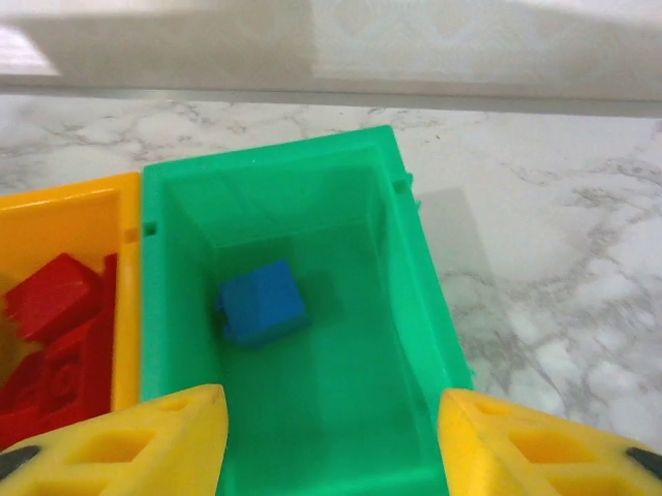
Question: Drawing a vertical divider line midway between the blue lego located at <261, 302> and the red lego located at <58, 297>, which side of it is the red lego located at <58, 297> on, right or left?
Answer: left

Question: To back away from the red lego located at <58, 297>, should the gripper move toward the right or left side of the image?
Answer: right

